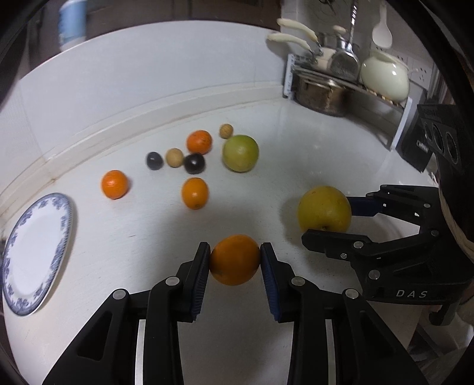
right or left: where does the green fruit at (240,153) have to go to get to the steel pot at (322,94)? right
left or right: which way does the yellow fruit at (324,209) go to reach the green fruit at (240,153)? left
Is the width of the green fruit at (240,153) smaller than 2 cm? no
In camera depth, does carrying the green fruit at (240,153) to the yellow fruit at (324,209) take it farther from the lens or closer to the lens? closer
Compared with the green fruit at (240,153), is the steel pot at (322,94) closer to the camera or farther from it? farther
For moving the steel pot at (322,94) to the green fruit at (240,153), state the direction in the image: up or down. down
